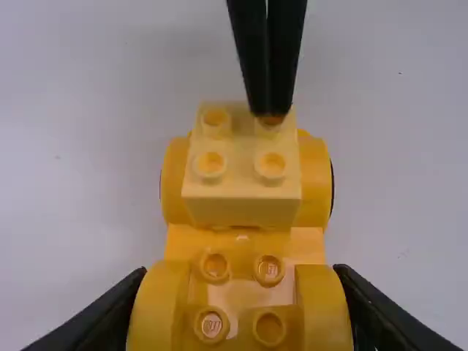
The width across the pale yellow block works out to 33 mm.
The distance from the camera to the pale yellow block is 80 mm.
